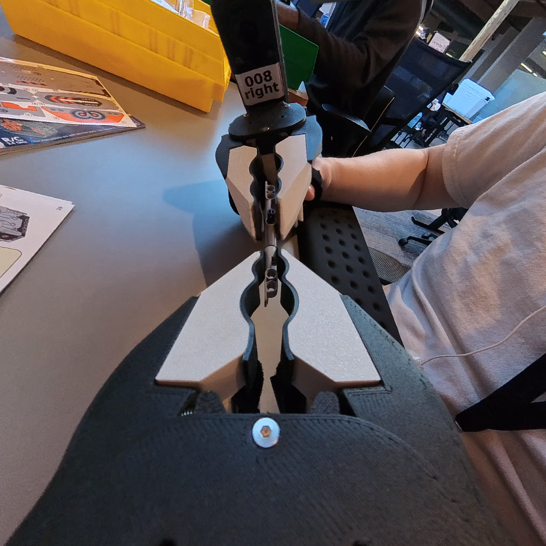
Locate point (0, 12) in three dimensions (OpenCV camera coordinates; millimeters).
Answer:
(-393, -376, 330)

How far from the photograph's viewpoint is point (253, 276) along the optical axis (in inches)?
4.27

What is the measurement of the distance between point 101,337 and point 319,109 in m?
1.065

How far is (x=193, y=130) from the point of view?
34.5 centimetres

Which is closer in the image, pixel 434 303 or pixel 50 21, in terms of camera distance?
pixel 434 303

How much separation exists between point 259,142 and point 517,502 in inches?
13.27

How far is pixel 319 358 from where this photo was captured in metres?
0.070

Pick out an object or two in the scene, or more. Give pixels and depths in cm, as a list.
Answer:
- yellow bin (133, 44): 32.0 cm
- instruction page (23, 230): 16.8 cm
- black pin (270, 216): 14.9 cm
- sticker sheet (59, 97): 26.6 cm
- black perforated chair (339, 251): 27.0 cm

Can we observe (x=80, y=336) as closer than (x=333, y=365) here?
No

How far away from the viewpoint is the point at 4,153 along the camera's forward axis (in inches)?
7.87

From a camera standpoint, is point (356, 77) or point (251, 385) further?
point (356, 77)

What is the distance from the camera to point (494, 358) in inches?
7.42

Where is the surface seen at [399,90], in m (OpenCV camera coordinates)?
(0.592, -0.854, 1.072)

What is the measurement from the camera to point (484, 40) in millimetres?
4413

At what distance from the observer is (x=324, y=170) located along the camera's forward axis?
11.38 inches

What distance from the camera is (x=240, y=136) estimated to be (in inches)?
7.93

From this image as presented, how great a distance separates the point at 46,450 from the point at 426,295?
32.7 centimetres

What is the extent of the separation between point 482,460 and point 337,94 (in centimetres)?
109.5
